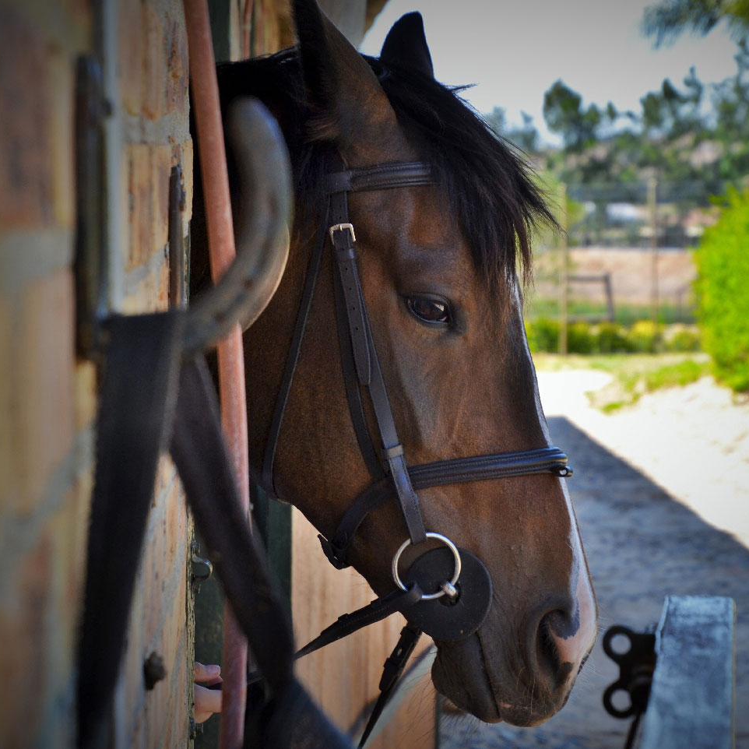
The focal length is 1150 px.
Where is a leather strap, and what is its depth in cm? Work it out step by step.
Location: (365, 333)
Endpoints: (335, 155), (416, 542)
Span in pixels = √((416 - 335)² + (542 - 155)²) = 395 px
True span ≈ 38.2 cm
Distance from the camera = focal length × true span / span in pixels = 1150 × 38.2 / 395 = 111.2 cm
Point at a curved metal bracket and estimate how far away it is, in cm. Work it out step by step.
Location: (250, 226)
Endpoints: (77, 198), (288, 247)
Span in pixels = √((288 - 77)² + (247 - 198)²) = 217 px
True span ≈ 11.5 cm
Distance from the camera = focal length × true span / span in pixels = 1150 × 11.5 / 217 = 60.9 cm
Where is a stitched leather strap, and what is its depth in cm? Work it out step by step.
Location: (289, 370)
Endpoints: (266, 496), (325, 219)
Span in pixels = √((325 - 266)² + (496 - 219)²) = 283 px
True span ≈ 27.9 cm
Distance from the camera = focal length × true span / span in pixels = 1150 × 27.9 / 283 = 113.4 cm
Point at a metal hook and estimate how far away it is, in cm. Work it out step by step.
Location: (248, 232)
Endpoints: (210, 346), (271, 116)
Span in pixels = √((271 - 210)² + (346 - 116)²) = 238 px
True span ≈ 13.1 cm
Distance from the camera = focal length × true span / span in pixels = 1150 × 13.1 / 238 = 63.3 cm
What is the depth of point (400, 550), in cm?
111.5
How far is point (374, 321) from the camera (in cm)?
112.5
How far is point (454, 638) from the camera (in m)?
1.112
